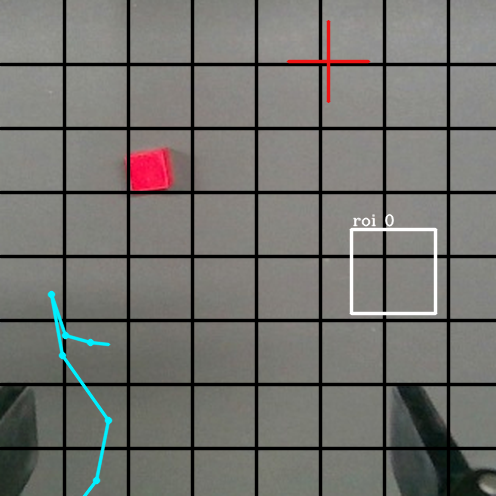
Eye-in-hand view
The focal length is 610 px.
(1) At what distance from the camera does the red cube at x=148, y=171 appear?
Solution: That's 56.3 cm.
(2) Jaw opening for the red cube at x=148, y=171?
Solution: Something like 4.5 cm.
